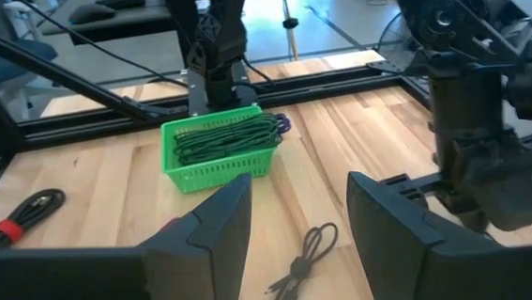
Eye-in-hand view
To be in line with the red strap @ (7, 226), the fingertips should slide 32.8 cm to the left.
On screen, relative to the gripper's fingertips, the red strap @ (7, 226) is lower.
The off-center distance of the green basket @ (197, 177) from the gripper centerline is 11.0 cm to the left.
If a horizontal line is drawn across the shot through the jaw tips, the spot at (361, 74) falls above it.
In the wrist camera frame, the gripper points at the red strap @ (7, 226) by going down.
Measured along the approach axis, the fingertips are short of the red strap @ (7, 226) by 20.3 cm.
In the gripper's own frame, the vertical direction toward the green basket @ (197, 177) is down.
